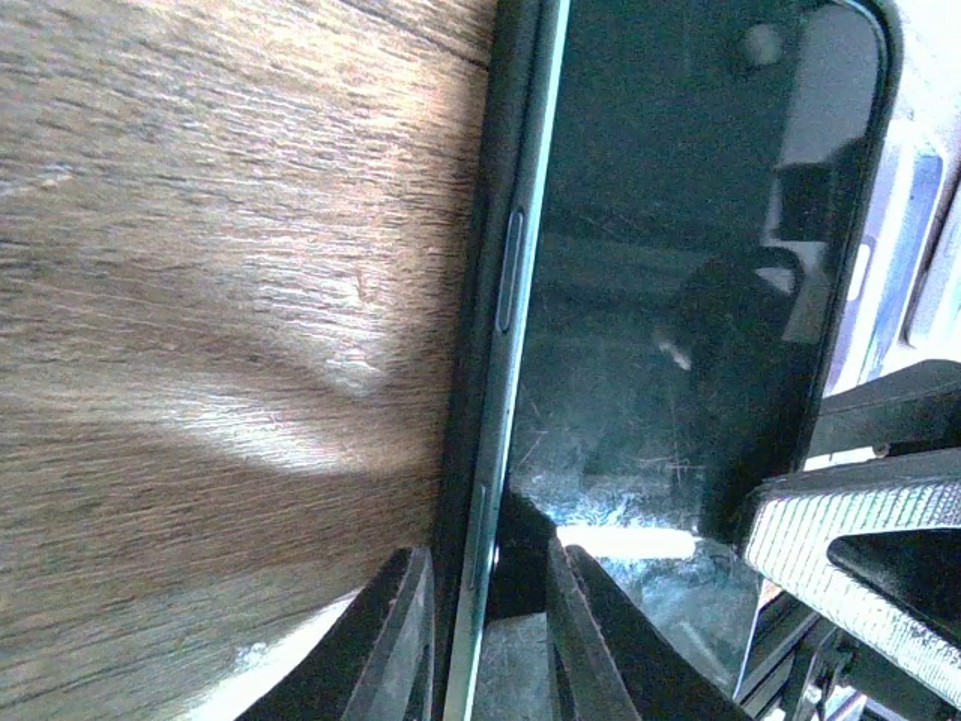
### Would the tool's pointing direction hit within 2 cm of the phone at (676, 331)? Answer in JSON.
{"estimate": false}

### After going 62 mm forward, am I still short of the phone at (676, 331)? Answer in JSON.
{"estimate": false}

